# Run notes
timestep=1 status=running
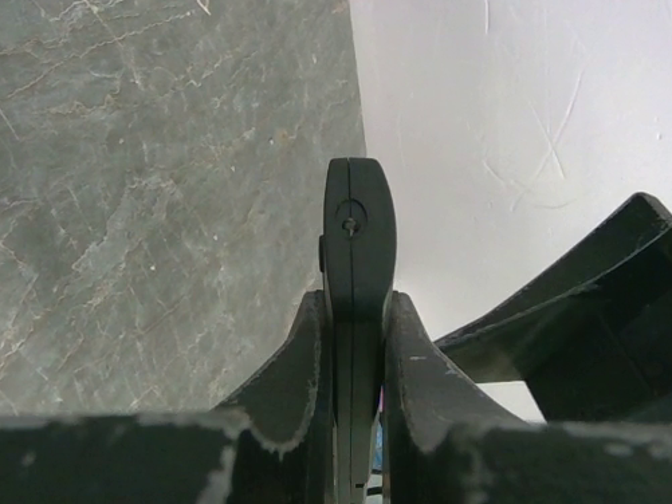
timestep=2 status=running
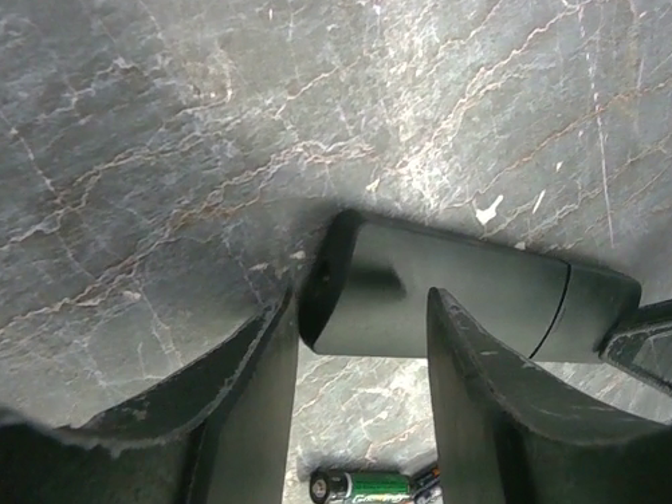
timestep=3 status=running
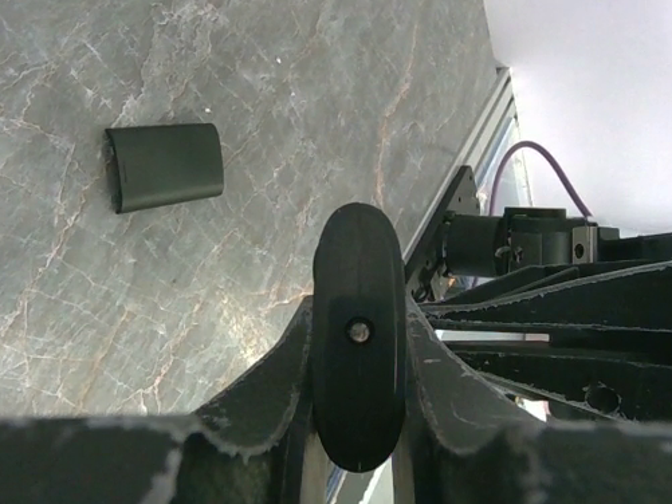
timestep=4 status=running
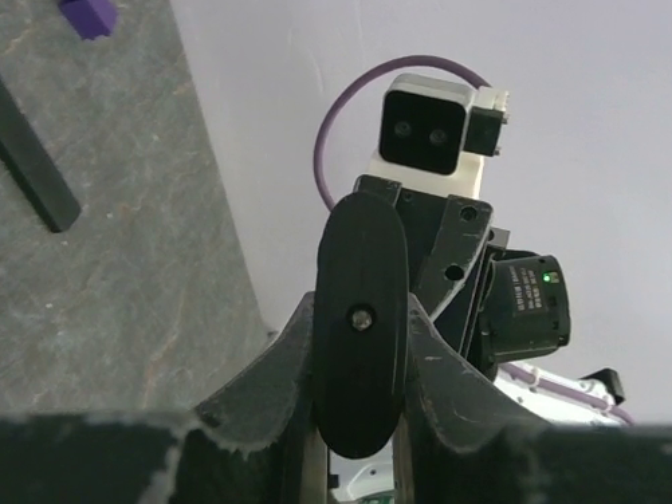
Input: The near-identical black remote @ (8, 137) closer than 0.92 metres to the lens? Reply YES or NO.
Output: YES.
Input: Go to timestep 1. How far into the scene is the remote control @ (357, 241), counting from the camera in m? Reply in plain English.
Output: From the look of it, the remote control @ (357, 241) is 0.111 metres from the camera.
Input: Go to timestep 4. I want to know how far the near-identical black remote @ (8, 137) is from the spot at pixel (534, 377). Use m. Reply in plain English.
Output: distance from the near-identical black remote @ (8, 137) to the spot at pixel (534, 377) is roughly 0.441 metres
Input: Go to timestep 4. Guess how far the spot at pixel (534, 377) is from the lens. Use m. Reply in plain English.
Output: The spot at pixel (534, 377) appears at a camera distance of 0.449 metres.
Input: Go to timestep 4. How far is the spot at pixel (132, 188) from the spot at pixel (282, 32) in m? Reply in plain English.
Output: Straight-line distance, the spot at pixel (132, 188) to the spot at pixel (282, 32): 0.330 metres.
